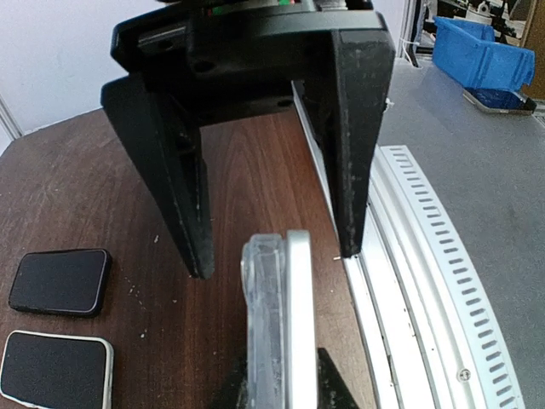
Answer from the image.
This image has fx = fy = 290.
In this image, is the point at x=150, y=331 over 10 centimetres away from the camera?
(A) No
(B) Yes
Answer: B
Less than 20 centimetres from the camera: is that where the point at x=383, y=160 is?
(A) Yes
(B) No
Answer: B
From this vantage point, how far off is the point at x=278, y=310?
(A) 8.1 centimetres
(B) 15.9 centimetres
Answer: A
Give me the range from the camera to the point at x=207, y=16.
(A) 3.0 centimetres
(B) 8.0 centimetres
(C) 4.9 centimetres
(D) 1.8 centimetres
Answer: B
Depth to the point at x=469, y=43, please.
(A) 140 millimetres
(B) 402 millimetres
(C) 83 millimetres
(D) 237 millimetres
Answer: B
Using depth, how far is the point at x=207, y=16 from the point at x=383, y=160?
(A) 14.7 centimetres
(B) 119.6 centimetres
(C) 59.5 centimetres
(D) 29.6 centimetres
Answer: D
